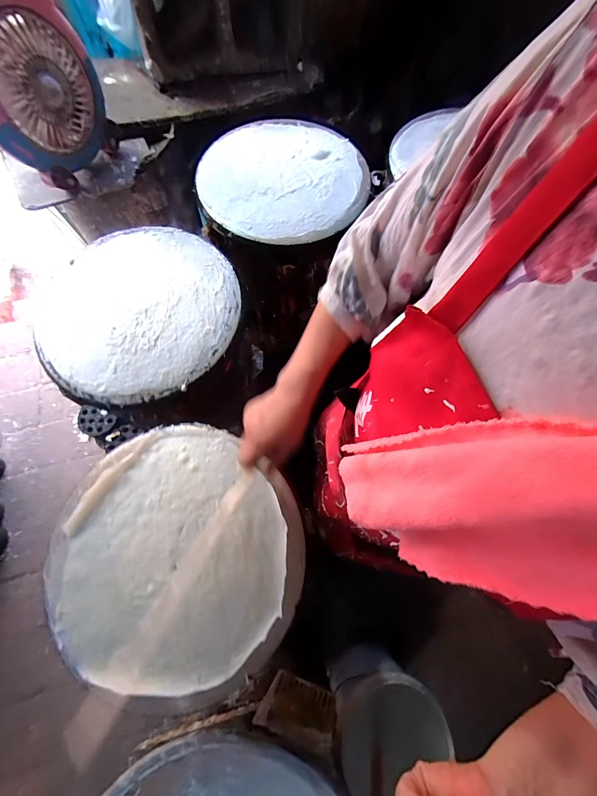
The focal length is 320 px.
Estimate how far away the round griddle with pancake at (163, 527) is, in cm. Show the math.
Edges: (173, 425), (175, 704)
Physical size ≈ 41.0 cm
Size in pixels = √((175 - 173)² + (704 - 425)²) = 279 px
Depth = focal length × physical size / size in pixels = 320 × 41.0 / 279 = 47.0 cm
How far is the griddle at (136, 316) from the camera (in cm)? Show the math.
Edges: (33, 316), (240, 316)
Physical size ≈ 38.3 cm
Size in pixels = 240 - 33 = 207 px
Depth = focal length × physical size / size in pixels = 320 × 38.3 / 207 = 59.2 cm
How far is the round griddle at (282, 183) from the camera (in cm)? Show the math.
Edges: (195, 181), (370, 181)
Physical size ≈ 39.3 cm
Size in pixels = 370 - 195 = 175 px
Depth = focal length × physical size / size in pixels = 320 × 39.3 / 175 = 71.9 cm
